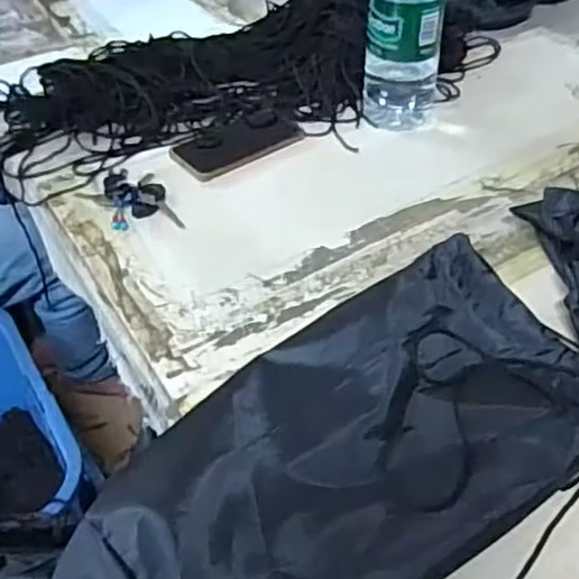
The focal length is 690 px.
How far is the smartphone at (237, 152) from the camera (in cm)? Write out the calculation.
Opposite edges: (183, 168), (294, 121)
Physical size across the view ≈ 14.8 cm
Size in pixels = √((294 − 183)² + (168 − 121)²) = 121 px
Distance from the camera = focal length × physical size ÷ size in pixels = 690 × 14.8 ÷ 121 = 84.4 cm
